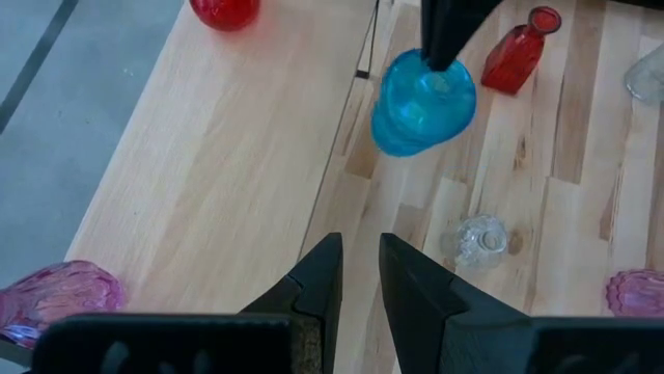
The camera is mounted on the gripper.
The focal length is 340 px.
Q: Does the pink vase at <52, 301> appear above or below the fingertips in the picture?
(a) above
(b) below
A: (b)
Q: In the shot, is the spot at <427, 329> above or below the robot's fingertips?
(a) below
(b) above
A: (a)
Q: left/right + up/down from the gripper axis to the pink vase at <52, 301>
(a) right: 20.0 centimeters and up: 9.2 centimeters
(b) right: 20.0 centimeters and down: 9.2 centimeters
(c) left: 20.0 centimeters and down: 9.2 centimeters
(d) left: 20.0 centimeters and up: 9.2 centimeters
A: (c)
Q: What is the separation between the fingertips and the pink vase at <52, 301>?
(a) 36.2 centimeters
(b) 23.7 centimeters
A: (b)
